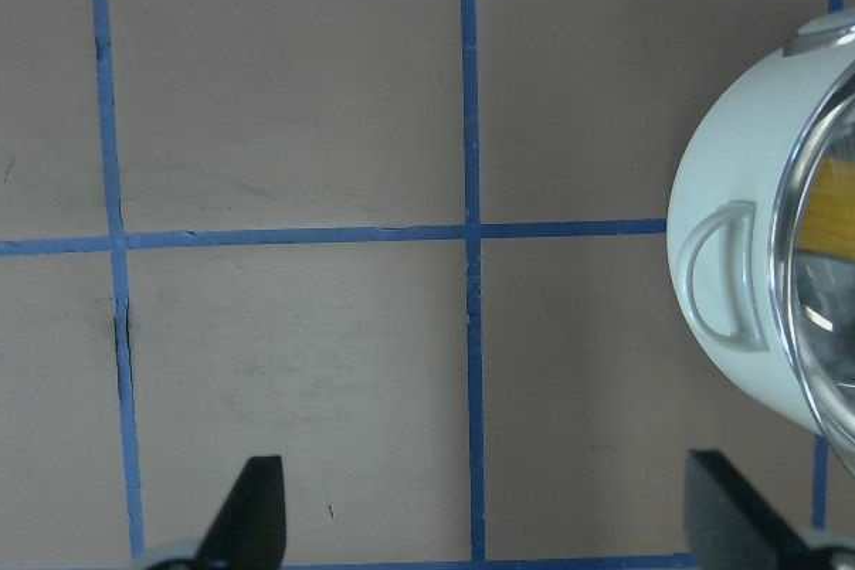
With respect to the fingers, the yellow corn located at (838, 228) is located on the right.
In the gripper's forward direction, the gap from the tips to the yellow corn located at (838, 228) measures 19.6 cm.
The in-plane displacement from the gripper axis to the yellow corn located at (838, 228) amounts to 20.8 cm right and 3.9 cm up.
